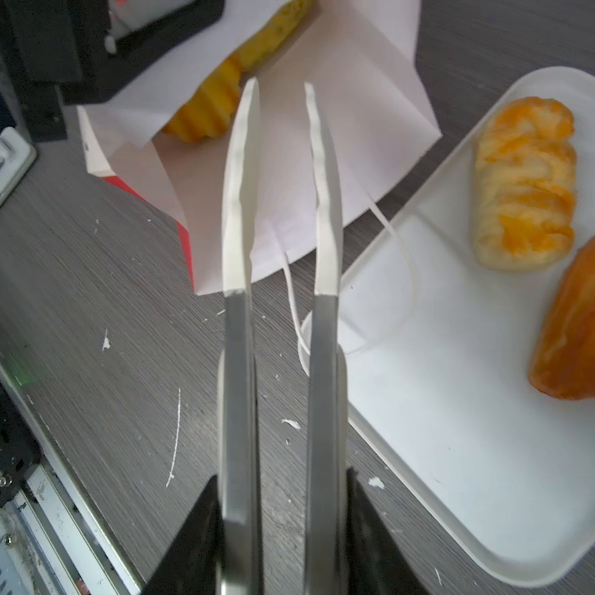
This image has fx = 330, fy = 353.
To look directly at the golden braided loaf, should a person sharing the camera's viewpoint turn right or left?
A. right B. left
A. right
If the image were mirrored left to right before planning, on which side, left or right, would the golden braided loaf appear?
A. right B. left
B. left
